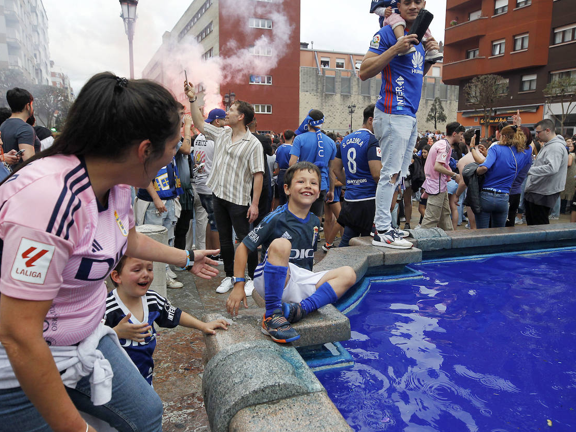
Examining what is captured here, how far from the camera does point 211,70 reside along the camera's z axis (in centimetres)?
3469

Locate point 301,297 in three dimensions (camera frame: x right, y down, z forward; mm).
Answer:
(102, 617, 3201)

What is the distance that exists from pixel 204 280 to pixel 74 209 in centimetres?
423

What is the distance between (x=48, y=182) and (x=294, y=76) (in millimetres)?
45170

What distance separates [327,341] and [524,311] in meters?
2.23

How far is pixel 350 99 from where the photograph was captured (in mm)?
51456

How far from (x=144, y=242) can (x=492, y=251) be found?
5446 mm

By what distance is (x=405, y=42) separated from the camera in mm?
4381

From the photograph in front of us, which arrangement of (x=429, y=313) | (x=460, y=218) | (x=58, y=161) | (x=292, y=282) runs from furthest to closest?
(x=460, y=218) > (x=429, y=313) > (x=292, y=282) > (x=58, y=161)

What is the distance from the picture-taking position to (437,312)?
4.01 meters

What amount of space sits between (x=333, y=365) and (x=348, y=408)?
1.49 ft

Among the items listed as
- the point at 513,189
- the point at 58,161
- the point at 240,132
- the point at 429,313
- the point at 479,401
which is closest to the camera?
the point at 58,161

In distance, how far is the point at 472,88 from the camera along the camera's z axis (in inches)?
1190

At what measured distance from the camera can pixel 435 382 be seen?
2.85 meters

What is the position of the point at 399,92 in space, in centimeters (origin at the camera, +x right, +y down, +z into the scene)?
(127, -140, 485)

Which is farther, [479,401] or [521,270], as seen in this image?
[521,270]

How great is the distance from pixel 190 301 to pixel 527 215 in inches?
254

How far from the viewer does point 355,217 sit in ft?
18.7

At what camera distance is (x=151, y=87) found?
1366mm

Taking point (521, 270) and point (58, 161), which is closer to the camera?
point (58, 161)

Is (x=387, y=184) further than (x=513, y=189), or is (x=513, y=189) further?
(x=513, y=189)

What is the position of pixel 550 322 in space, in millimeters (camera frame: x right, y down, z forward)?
(2351, 953, 3778)

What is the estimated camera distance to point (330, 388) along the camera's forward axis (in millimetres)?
2800
